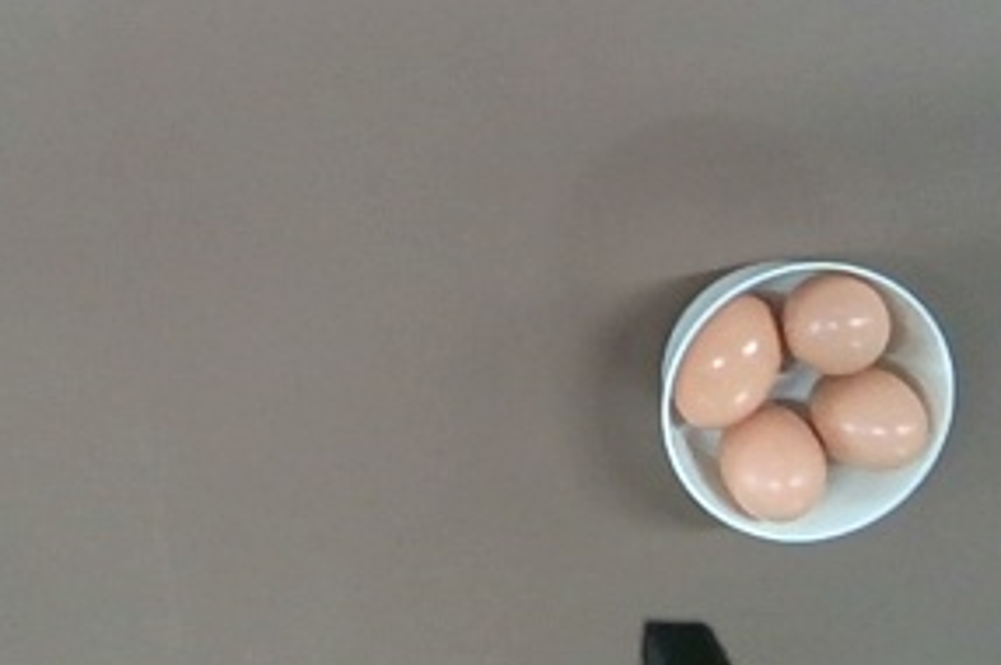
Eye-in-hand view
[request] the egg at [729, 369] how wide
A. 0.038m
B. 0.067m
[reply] A.
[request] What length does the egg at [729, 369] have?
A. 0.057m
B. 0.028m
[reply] A.
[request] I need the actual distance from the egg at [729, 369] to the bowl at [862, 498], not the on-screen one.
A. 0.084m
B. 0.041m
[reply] A.
